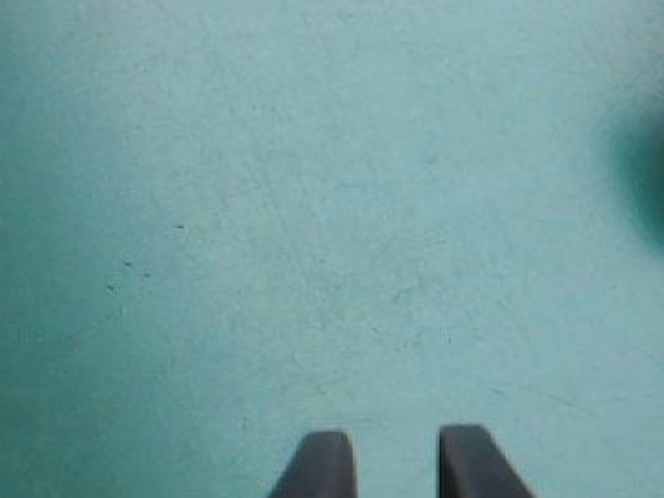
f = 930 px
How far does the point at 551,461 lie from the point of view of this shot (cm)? 40.6 cm
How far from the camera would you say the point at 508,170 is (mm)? 467 mm
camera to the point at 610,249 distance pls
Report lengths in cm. 45.0 cm
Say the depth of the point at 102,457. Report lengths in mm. 402 mm
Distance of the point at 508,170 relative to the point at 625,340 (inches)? 4.0 in
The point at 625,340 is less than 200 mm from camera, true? no
